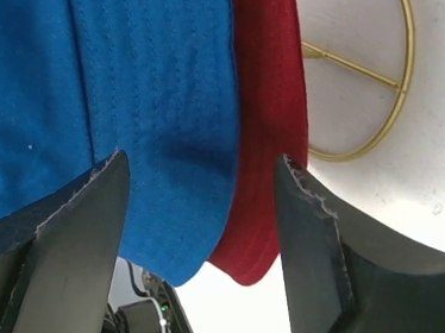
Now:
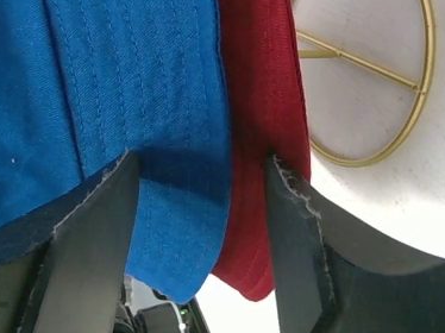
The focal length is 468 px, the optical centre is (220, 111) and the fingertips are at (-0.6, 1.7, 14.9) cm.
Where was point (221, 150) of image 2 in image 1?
[230, 140]
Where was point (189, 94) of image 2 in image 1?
[201, 88]
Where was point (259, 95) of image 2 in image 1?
[267, 90]
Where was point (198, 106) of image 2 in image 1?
[209, 99]
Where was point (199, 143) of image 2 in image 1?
[208, 133]
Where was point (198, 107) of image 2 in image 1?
[209, 100]
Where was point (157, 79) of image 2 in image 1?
[171, 73]
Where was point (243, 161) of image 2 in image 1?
[248, 151]
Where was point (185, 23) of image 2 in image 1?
[200, 22]
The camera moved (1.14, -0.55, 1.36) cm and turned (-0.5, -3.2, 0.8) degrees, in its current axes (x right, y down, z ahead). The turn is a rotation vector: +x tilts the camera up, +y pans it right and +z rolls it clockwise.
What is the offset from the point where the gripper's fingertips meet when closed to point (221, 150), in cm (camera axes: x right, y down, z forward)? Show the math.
Same point in image 1: (230, 140)
Lens distortion: small
With the camera's turn undone = (230, 140) rotated by (0.5, 3.2, -0.8) degrees = (257, 136)
Shift in x = 257 - 221 = 36 px
Pixels from centre = 257 - 220 = 37 px
Depth = (focal length * move right - pixels from centre * move ahead) / shift = (468 * 1.14 - 37 * 1.36) / 36 = (533.52 - 50.32) / 36 = 483.2 / 36 = 13.4 cm
Right of the camera = (x - centre x) * depth / focal length = (221 - 220) * 13.4 / 468 = 0.0 cm
Down from the camera = (y - centre y) * depth / focal length = (150 - 111) * 13.4 / 468 = 1.1 cm
Offset = (right, down, depth) - fingertips = (0.0, 1.1, 13.4) - (-0.6, 1.7, 14.9) = (0.6, -0.6, -1.5) cm
Between the fingers? maybe
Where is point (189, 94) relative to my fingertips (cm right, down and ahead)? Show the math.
Same point in image 1: (201, 88)
Lens distortion: small
With the camera's turn undone = (201, 88) rotated by (0.5, 3.2, -0.8) degrees = (227, 84)
Shift in x = 227 - 189 = 38 px
Pixels from centre = 227 - 220 = 7 px
Depth = (focal length * move right - pixels from centre * move ahead) / shift = (468 * 1.14 - 7 * 1.36) / 38 = (533.52 - 9.52) / 38 = 524 / 38 = 13.8 cm
Right of the camera = (x - centre x) * depth / focal length = (189 - 220) * 13.8 / 468 = -0.9 cm
Down from the camera = (y - centre y) * depth / focal length = (94 - 111) * 13.8 / 468 = -0.5 cm
Offset = (right, down, depth) - fingertips = (-0.9, -0.5, 13.8) - (-0.6, 1.7, 14.9) = (-0.3, -2.2, -1.1) cm
Between the fingers? no
